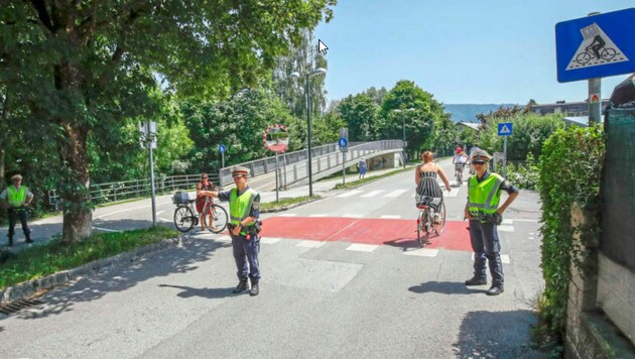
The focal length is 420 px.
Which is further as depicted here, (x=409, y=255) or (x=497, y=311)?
(x=409, y=255)

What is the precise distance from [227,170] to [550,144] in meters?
22.1

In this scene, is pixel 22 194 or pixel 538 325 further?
pixel 22 194

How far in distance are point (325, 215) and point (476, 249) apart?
7.22 metres

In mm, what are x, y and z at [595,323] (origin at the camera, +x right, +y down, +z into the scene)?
(1946, 1007, 2934)

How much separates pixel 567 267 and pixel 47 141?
6.74 m

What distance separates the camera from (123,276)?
6.82 meters

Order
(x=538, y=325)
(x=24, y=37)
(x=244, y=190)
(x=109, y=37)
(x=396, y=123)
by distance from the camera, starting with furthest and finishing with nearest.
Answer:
(x=396, y=123)
(x=109, y=37)
(x=24, y=37)
(x=244, y=190)
(x=538, y=325)

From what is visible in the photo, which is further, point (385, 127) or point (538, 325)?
point (385, 127)

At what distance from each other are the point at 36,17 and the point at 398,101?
63527 mm

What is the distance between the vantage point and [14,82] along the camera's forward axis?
5992 millimetres

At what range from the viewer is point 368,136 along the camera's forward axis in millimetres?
62531

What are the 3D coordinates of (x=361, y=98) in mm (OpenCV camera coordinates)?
(6620, -12251, 63188)

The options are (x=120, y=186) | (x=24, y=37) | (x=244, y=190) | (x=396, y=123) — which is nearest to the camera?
(x=244, y=190)

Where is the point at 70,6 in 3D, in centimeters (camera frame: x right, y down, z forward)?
(-443, -309, 749)

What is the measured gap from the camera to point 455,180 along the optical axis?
24.8 m

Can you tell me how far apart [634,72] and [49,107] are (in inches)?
275

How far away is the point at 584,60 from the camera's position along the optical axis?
10.9 feet

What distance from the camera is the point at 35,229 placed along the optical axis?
12430 mm

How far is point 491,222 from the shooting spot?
5.27m

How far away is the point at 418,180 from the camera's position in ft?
27.0

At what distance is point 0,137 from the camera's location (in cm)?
599

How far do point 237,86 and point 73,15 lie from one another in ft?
14.8
